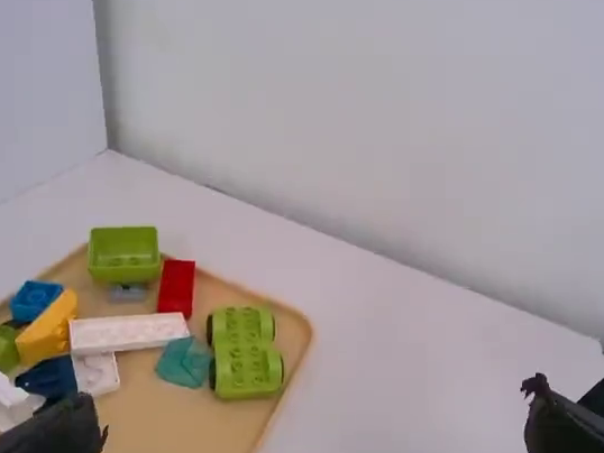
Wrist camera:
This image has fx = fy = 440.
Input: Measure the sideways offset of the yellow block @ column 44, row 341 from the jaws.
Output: From here, 218 mm to the left.
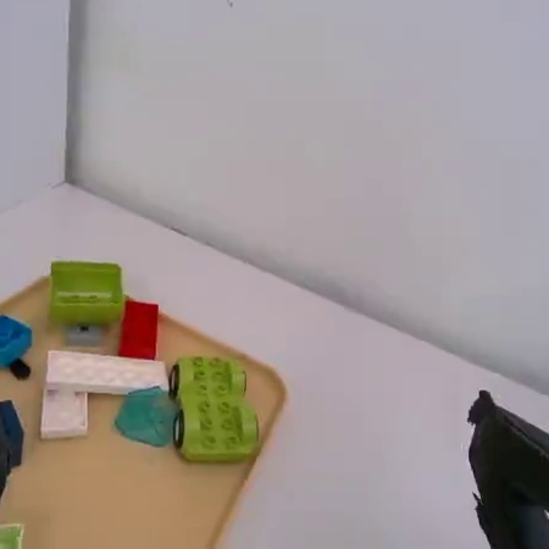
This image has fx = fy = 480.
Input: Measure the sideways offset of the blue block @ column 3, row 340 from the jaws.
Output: From here, 187 mm to the left.
